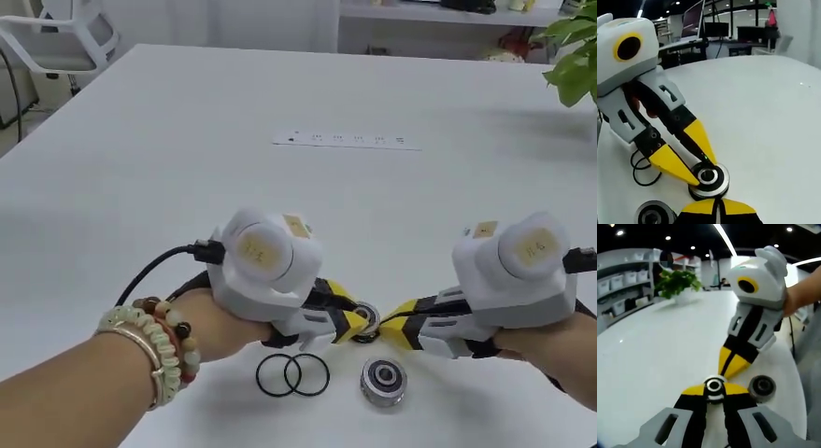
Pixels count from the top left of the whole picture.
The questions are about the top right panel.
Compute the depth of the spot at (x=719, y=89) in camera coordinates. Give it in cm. Around 32.9cm.
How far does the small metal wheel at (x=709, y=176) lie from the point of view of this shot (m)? Estimated at 0.119m.
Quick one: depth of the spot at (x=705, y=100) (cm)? Depth: 28.7cm.
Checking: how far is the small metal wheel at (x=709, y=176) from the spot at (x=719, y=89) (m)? I'd say 0.242m.
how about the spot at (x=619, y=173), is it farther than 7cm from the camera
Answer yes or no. yes
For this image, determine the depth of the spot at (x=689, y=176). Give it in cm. Approximately 10.9cm.
